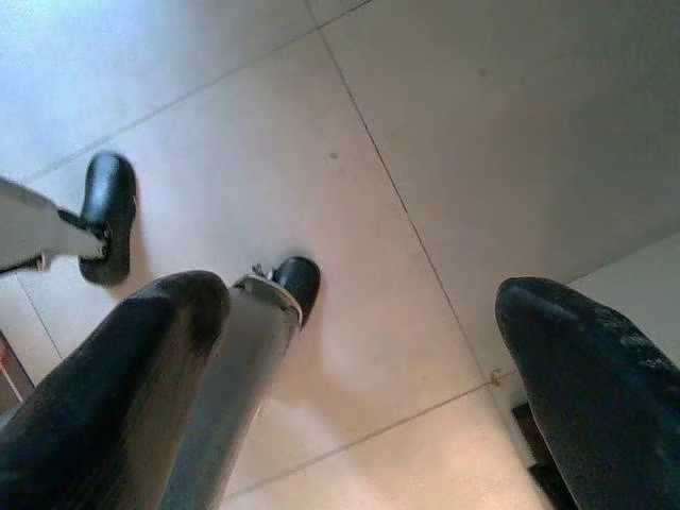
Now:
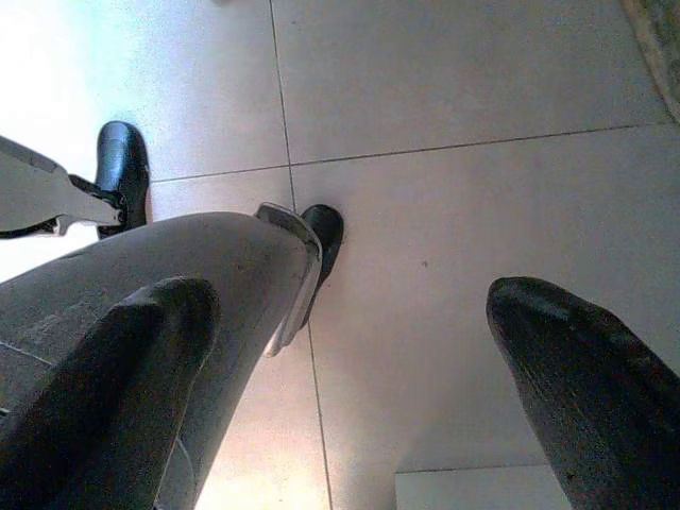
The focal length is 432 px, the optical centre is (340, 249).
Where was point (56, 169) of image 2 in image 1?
moved
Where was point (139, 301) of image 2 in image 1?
on the gripper
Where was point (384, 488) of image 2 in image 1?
hidden
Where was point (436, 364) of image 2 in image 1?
[524, 147]
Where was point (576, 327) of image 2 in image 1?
on the gripper
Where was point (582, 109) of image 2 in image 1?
out of view
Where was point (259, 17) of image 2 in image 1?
out of view
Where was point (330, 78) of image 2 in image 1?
out of view
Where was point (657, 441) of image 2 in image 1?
on the gripper
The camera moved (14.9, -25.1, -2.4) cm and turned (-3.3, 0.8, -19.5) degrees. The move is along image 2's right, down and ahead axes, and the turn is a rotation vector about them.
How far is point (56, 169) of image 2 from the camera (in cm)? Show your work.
Same point in image 1: it moved, so can't triangulate
Depth by eye ~ 43.3 cm
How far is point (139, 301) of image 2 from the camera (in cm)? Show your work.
Same point in image 1: it moves with the camera, so can't triangulate
Depth by eye ~ 8.1 cm
